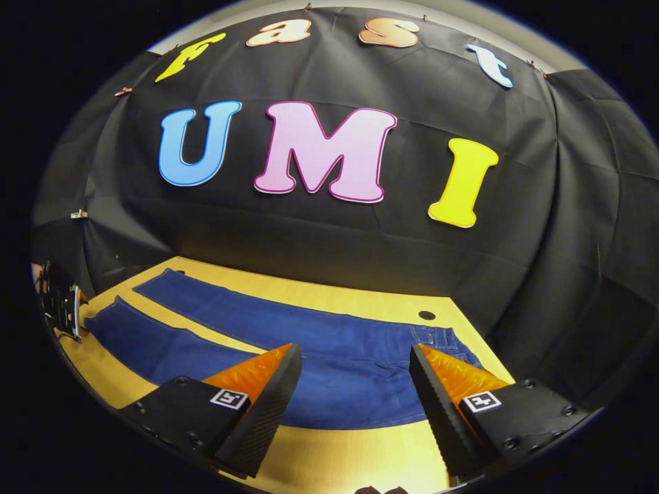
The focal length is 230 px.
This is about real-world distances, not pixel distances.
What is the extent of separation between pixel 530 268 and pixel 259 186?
1023mm

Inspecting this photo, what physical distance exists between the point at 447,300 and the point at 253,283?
0.706 m

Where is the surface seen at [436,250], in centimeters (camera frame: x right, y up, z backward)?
(34.7, -1.0, -65.2)

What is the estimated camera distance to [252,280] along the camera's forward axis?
2.335 ft

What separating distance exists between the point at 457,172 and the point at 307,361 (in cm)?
66.9

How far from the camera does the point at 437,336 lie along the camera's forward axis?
49.2 centimetres

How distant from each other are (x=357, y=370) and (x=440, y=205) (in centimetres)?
54.2

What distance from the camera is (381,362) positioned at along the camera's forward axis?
0.393 metres

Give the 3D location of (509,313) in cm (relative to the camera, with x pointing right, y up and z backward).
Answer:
(71.7, -30.4, -62.6)

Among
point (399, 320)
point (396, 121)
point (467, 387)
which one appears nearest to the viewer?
point (467, 387)

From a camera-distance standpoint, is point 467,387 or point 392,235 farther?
point 392,235

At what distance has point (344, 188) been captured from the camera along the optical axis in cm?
56.7

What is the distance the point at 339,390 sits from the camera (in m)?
0.308

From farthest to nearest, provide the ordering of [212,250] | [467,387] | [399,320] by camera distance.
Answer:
[212,250] > [399,320] > [467,387]

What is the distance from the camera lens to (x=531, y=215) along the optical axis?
551 mm

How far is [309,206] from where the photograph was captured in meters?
0.601

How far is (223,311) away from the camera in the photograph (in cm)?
51.4

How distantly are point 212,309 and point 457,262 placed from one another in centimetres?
78.6

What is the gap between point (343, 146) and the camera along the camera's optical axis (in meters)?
0.517

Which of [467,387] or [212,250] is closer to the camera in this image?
[467,387]

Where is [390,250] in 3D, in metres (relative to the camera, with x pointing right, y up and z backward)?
(0.190, -0.010, -0.661)

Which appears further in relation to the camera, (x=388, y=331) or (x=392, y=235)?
(x=392, y=235)

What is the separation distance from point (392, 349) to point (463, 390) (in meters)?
0.428
